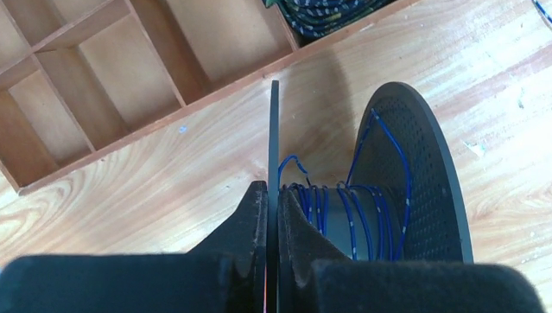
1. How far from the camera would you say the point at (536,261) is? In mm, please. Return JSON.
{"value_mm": 305}
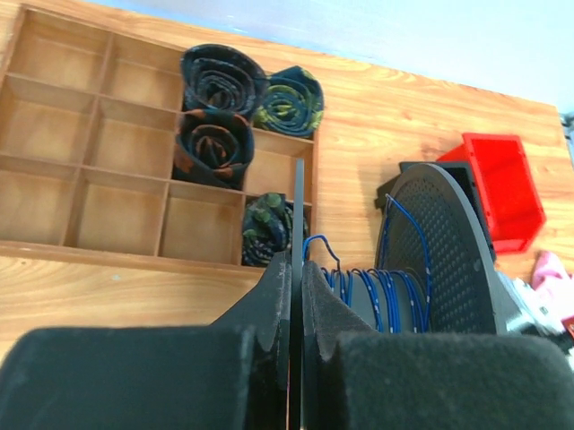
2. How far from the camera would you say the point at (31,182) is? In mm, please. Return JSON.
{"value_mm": 409}
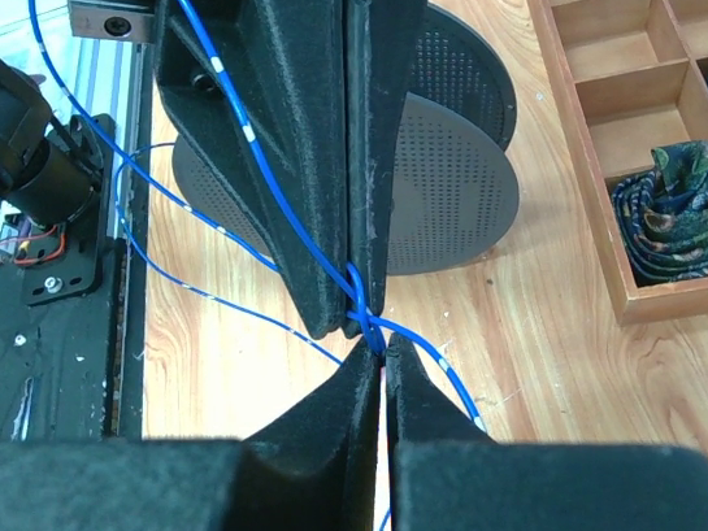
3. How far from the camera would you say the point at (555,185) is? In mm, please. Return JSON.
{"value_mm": 414}
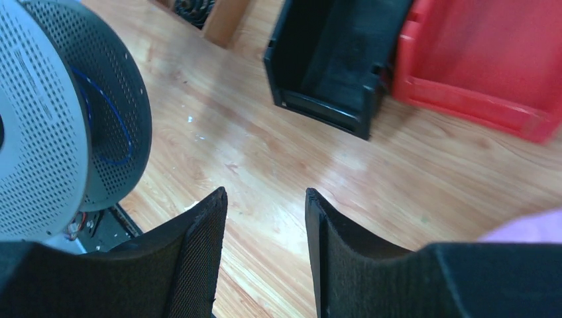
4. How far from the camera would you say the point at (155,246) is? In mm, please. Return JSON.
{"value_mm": 73}
